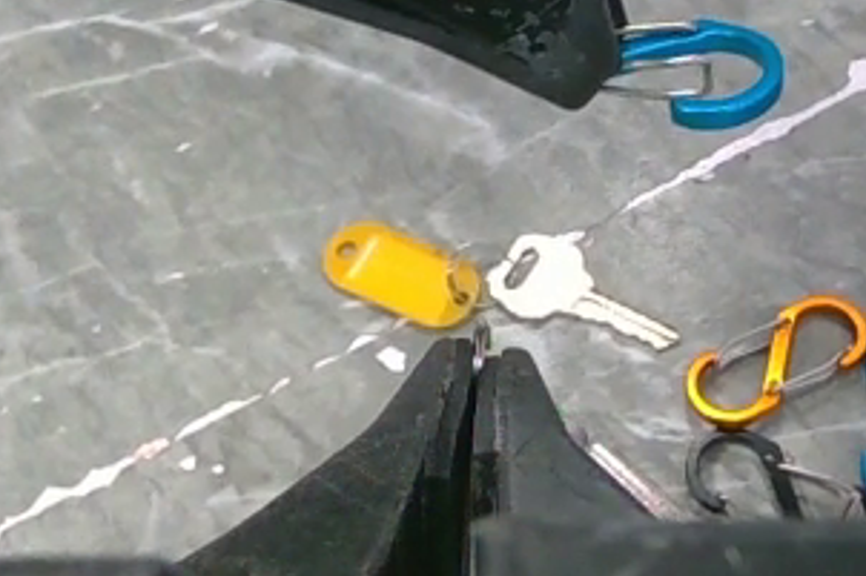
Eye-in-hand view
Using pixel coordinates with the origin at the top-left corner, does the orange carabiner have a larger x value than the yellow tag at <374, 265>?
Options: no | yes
yes
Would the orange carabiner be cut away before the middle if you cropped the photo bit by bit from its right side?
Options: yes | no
yes
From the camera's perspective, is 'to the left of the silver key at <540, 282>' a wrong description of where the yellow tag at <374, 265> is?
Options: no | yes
no
